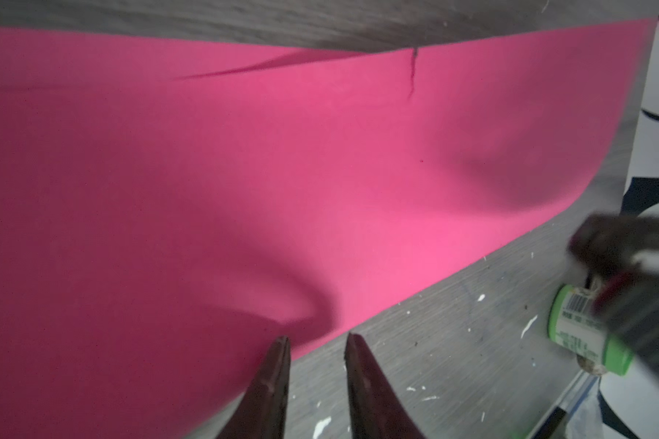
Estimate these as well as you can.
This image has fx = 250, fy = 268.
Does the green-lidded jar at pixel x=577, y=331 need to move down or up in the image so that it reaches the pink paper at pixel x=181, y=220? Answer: Up.
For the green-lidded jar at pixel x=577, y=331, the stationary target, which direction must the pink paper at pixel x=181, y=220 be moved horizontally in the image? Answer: Right.
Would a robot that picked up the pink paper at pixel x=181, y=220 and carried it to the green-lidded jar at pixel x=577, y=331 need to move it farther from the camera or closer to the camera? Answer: Farther.
